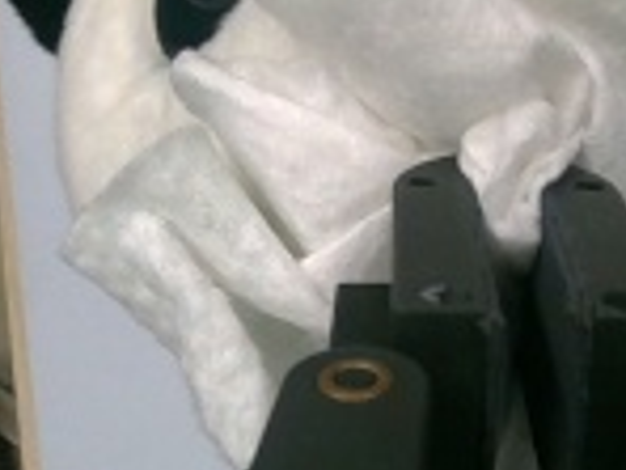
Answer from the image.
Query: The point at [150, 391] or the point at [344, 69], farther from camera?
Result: The point at [150, 391].
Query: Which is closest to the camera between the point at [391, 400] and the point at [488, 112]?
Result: The point at [391, 400].
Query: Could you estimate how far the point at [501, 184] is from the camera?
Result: Approx. 3.9 inches.
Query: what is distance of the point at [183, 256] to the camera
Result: Approx. 4.6 inches.
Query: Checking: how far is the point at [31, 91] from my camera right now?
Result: Approx. 11.9 inches.
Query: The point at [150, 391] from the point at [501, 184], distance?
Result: Approx. 6.7 inches.
